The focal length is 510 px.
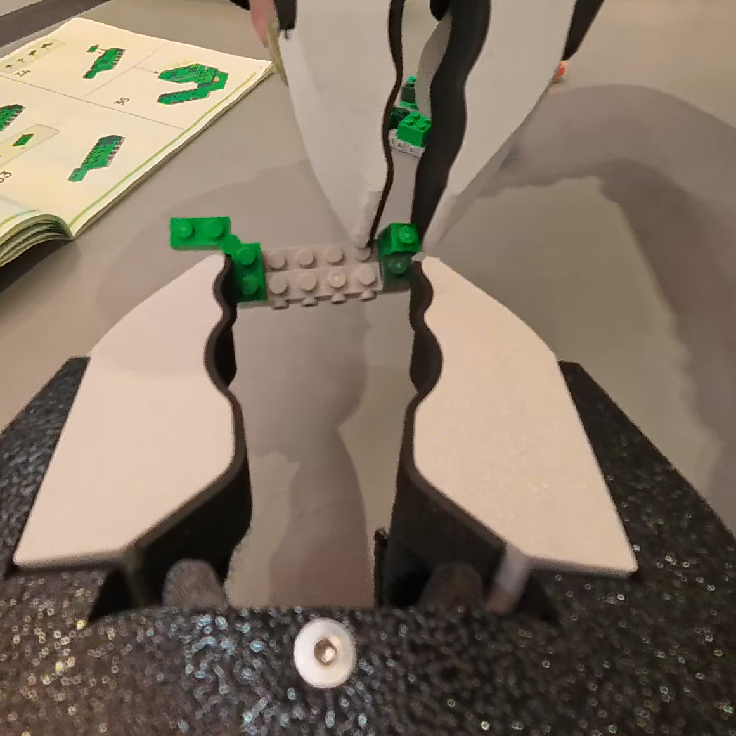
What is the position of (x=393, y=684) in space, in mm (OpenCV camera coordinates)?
(2, 29, 53)

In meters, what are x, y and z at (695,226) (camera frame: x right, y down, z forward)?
(0.166, -0.075, 0.272)

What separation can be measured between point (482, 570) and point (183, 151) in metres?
0.278

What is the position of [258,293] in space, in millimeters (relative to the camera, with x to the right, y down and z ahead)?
(-29, -20, 131)

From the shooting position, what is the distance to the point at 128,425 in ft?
0.254

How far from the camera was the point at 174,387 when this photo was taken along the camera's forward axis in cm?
8.5

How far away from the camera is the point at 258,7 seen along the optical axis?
0.397 ft

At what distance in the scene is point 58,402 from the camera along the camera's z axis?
0.080 meters

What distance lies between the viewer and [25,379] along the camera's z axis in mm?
183

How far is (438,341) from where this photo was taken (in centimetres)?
9.9

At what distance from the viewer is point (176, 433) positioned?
0.253 feet

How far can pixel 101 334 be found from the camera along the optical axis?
0.651ft

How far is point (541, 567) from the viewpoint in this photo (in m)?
0.068

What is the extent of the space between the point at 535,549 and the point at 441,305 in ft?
0.175
